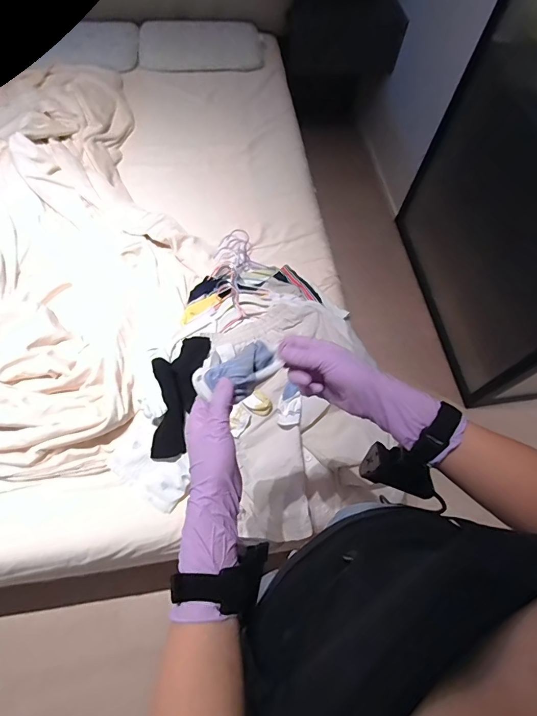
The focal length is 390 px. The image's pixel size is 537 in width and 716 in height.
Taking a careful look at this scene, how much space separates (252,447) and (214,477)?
430mm

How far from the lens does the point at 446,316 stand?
164.8 cm

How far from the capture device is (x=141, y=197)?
46.05 inches

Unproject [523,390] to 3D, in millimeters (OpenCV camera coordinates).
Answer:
(1378, 175, 2084)

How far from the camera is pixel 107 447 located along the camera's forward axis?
0.828 m

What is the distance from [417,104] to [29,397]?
169.0 cm

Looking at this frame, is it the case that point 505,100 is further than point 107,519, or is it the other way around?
point 505,100

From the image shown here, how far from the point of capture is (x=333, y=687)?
0.651 ft

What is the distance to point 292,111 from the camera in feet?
4.658

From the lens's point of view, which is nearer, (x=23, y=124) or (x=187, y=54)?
(x=23, y=124)

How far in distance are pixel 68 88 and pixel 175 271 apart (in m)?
0.814

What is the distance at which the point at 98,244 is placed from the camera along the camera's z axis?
1048mm

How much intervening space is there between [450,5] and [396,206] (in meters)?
0.774

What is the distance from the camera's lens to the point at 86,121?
121.3 centimetres

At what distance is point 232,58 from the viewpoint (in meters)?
1.481

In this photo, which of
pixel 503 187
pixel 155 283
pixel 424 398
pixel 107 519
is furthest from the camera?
pixel 503 187

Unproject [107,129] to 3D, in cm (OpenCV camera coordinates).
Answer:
(-51.0, -72.3, 122.3)

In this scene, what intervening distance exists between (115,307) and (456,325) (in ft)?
4.444

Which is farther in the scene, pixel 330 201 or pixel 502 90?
pixel 330 201

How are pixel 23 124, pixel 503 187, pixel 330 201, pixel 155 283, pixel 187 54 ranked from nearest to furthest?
1. pixel 155 283
2. pixel 23 124
3. pixel 503 187
4. pixel 187 54
5. pixel 330 201

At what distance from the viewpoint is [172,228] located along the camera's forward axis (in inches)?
41.44

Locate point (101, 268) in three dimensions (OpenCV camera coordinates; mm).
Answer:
(-440, -236, 1017)

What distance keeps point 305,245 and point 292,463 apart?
2.100ft
